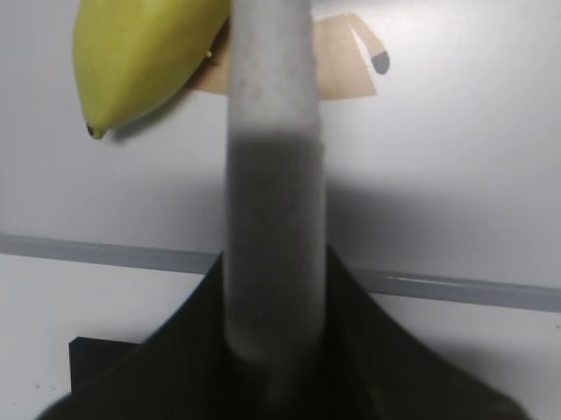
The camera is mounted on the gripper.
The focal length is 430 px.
In this picture, how far from the camera is the point at (17,296), in inches? A rough figure will do. Number only.
Answer: 7
what depth is the point at (383,213) at
I need it in inches. A rough figure will do. Number only.
Answer: 5
How far is the point at (345,392) located from the point at (538,62), in inches? A rough figure will do. Number only.
Answer: 4
camera to the point at (375,238) distance pls
I need it in inches. A rough figure will do. Number only.
Answer: 5
